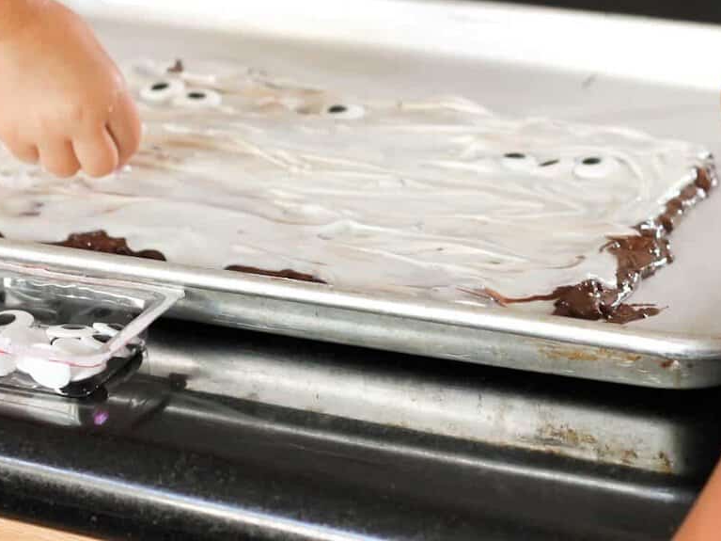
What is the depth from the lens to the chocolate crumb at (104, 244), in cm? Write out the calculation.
Edges: (55, 242), (165, 259)
Physical span across the line of sight: about 4.9 cm
Span in the image = sqrt((165 - 55)^2 + (259 - 242)^2) = 111 px
Focal length: about 4040 px
Depth = focal length * physical span / span in the image = 4040 * 4.9 / 111 = 178.3 cm
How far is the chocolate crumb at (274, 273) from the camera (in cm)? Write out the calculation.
Edges: (225, 268), (324, 280)
Physical span across the line of sight: about 4.3 cm
Span in the image = sqrt((324 - 225)^2 + (280 - 268)^2) = 100 px
Depth = focal length * physical span / span in the image = 4040 * 4.3 / 100 = 173.7 cm
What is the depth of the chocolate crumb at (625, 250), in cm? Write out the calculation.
Edges: (491, 301), (715, 171)
Physical span across the line of sight: about 11.2 cm
Span in the image = sqrt((715 - 491)^2 + (301 - 171)^2) = 259 px
Depth = focal length * physical span / span in the image = 4040 * 11.2 / 259 = 174.7 cm
